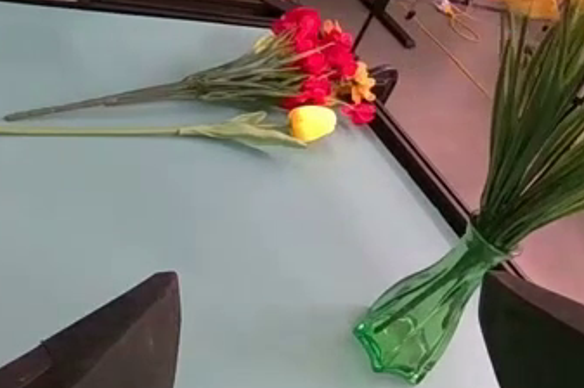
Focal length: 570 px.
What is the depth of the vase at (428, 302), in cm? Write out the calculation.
Real size ≈ 4.2 cm
Edges: (402, 281), (456, 324)
Size in pixels = √((456 − 402)² + (324 − 281)²) = 69 px
Distance = focal length × real size ÷ size in pixels = 570 × 4.2 ÷ 69 = 34.7 cm
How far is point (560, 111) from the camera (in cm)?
25.8
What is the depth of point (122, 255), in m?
0.374
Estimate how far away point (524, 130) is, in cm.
27.3
